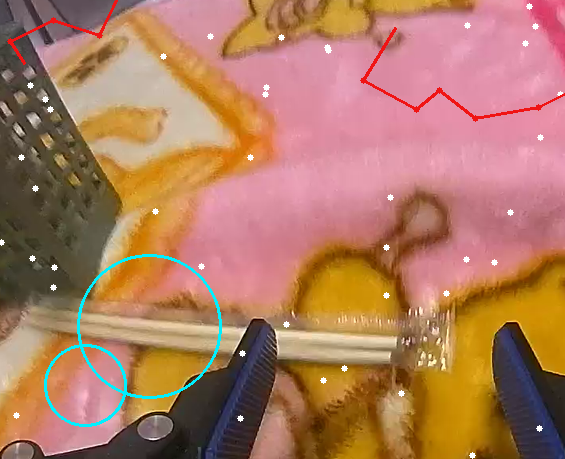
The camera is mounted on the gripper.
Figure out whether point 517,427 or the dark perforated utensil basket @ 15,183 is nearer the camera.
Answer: Should be point 517,427.
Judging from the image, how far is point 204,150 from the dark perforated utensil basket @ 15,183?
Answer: Looks like 0.117 m.
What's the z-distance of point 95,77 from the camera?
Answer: Somewhere near 0.445 m.
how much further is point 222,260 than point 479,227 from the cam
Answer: That's about 0.040 m.
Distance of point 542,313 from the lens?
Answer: 0.146 m.
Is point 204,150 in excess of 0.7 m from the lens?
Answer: No.
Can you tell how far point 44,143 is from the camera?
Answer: I'd say 0.216 m.
